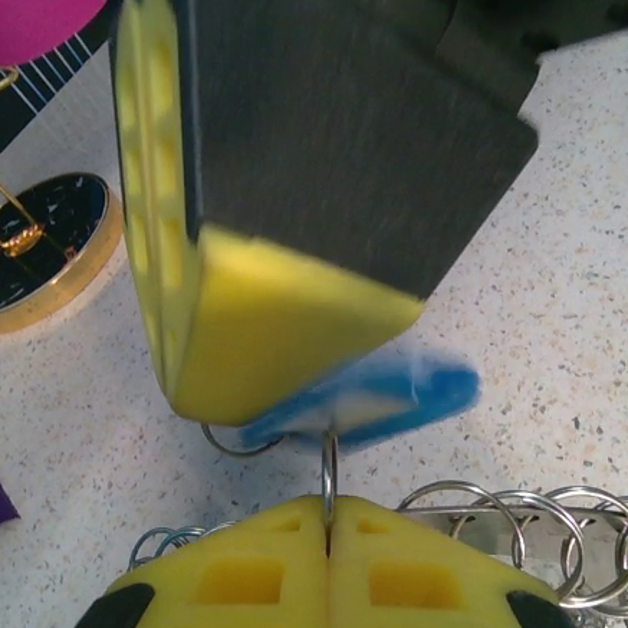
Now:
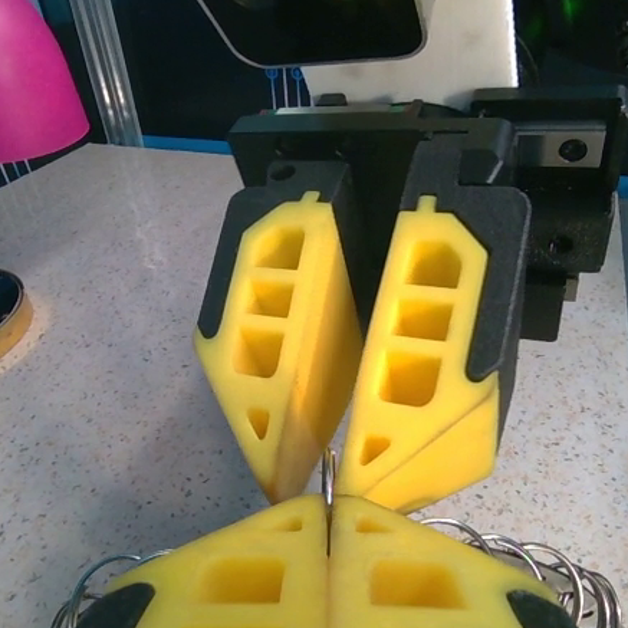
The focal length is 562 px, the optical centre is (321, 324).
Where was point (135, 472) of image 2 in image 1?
hidden
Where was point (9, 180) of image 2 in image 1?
[73, 70]
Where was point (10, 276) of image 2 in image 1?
[94, 178]
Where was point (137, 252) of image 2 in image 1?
hidden
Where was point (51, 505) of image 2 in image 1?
hidden
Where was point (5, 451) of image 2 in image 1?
[128, 357]
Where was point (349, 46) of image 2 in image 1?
moved
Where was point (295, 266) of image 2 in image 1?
hidden
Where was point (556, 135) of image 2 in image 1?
out of view
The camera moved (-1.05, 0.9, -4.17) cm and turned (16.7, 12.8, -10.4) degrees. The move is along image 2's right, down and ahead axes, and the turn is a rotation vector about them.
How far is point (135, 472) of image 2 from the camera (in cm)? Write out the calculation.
In image 1: hidden, so can't triangulate
Depth by eye ≈ 31.9 cm
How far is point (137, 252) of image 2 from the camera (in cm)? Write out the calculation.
In image 1: hidden, so can't triangulate
Depth by eye ≈ 53.3 cm
